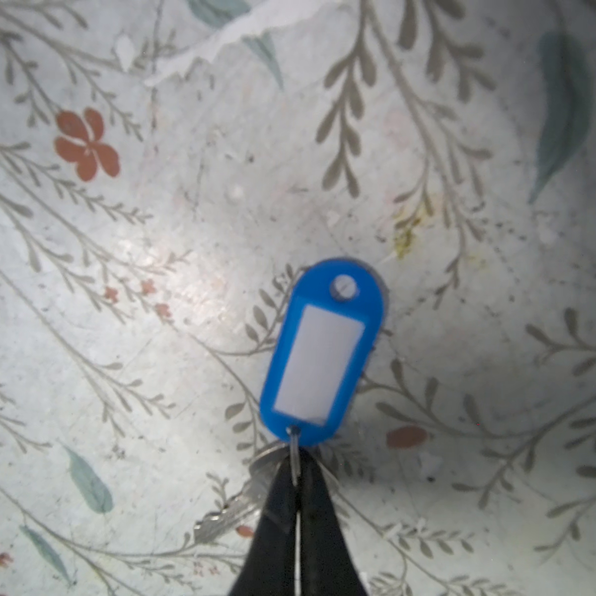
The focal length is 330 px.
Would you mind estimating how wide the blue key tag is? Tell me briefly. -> To grasp the blue key tag, the gripper must open about 0.9 inches.
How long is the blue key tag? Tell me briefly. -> The estimated length of the blue key tag is 1.8 inches.
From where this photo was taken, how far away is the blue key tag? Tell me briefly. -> Along the camera's viewing axis, the blue key tag is 3.1 inches out.
